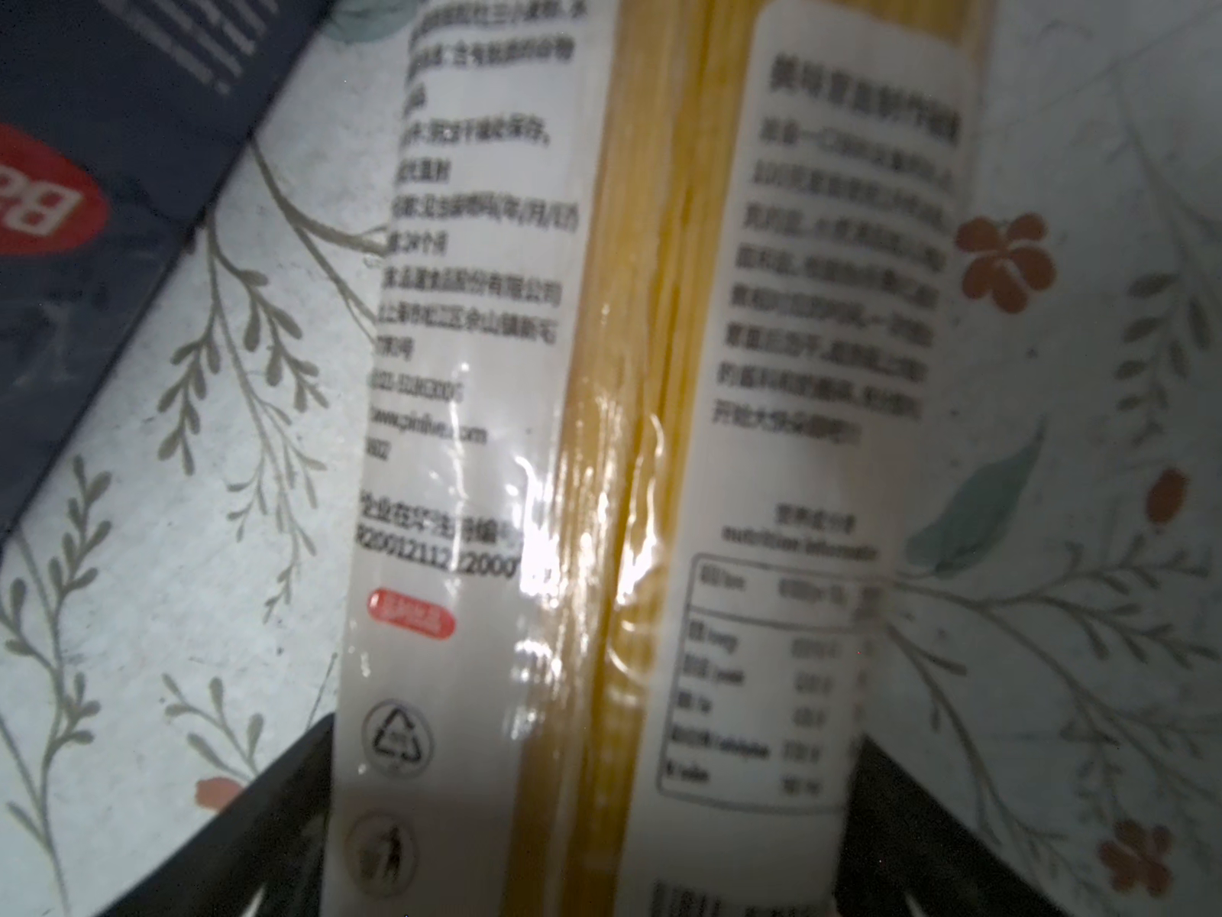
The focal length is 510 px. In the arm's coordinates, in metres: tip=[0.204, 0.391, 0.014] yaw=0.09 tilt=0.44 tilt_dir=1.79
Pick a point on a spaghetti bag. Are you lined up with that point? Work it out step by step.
Spaghetti bag: pixel (632, 357)
Where the gripper would land: (580, 727)
Error right in the image ≈ 0.008 m
Error up in the image ≈ 0.062 m
Image right, in the arm's axes = (cos(yaw), sin(yaw)) = (cos(0.09), sin(0.09)) = (0.996, 0.090)
Image up, in the arm's axes = (-sin(yaw), cos(yaw)) = (-0.090, 0.996)
Move = error right · image right + error up · image up = 0.008 · (0.996, 0.090) + 0.062 · (-0.090, 0.996) = (0.002, 0.062) m
Goal = tip + move = (0.204, 0.391) + (0.002, 0.062) = (0.206, 0.453) m
Distance to move = √(0.002² + 0.062²) = 0.062 m
Lined up (within 0.02 m)? 0.062 ≥ 0.02, so no
